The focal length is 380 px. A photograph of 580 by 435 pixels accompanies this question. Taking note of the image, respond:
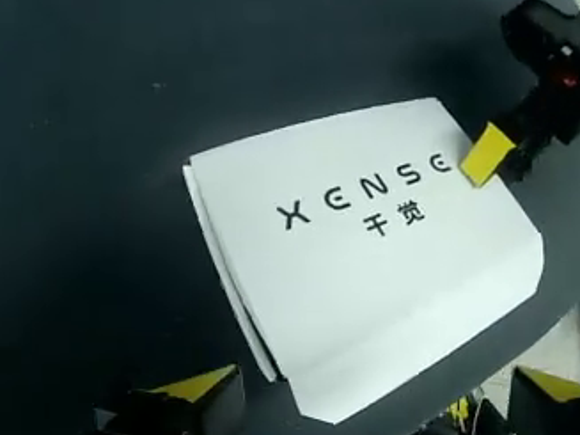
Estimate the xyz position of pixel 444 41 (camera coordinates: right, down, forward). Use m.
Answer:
(0.151, -0.189, 0.338)

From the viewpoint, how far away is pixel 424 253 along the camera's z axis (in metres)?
0.20

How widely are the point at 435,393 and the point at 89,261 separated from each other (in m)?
0.29

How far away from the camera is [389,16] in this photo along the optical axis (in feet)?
1.06

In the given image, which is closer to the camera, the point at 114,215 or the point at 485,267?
the point at 485,267

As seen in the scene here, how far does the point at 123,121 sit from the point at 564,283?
466mm

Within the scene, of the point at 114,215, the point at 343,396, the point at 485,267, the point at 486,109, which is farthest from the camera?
the point at 486,109

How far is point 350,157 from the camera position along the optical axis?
223 mm

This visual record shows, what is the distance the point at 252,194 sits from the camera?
20.3 cm

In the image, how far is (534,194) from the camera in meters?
0.34

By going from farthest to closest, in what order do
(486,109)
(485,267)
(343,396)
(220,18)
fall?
(486,109) > (220,18) > (485,267) > (343,396)

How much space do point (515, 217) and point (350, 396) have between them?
159 mm

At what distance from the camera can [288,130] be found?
0.23 meters

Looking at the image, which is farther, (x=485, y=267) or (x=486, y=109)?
(x=486, y=109)

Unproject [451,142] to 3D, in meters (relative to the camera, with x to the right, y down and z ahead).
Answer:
(0.112, -0.055, 0.243)

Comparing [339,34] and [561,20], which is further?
[339,34]

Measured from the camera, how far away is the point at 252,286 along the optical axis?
178 mm

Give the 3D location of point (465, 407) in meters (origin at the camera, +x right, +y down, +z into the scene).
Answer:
(0.580, 0.661, 1.064)

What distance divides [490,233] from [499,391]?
50.94 inches

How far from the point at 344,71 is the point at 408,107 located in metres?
0.08

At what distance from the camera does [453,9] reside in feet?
1.15

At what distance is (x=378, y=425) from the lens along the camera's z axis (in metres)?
0.26

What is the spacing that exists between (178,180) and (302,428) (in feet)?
0.66
